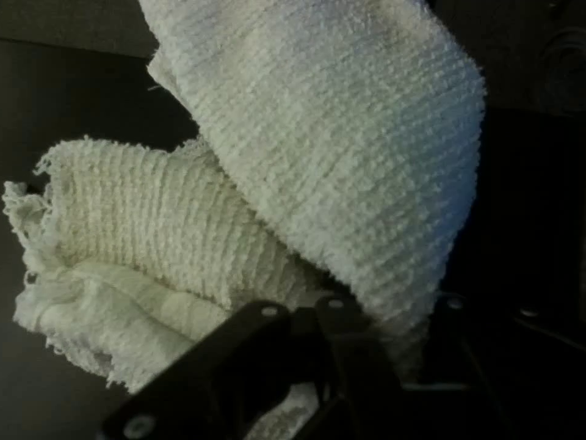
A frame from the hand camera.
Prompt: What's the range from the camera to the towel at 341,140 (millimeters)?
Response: ~132 millimeters

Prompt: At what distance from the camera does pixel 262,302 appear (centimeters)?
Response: ~12.6 centimeters

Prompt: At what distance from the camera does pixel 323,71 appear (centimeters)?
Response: ~13.8 centimeters

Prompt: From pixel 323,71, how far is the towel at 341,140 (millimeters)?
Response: ~23 millimeters

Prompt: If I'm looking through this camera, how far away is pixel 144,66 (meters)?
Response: ~0.215 meters

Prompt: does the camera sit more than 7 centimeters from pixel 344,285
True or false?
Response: true

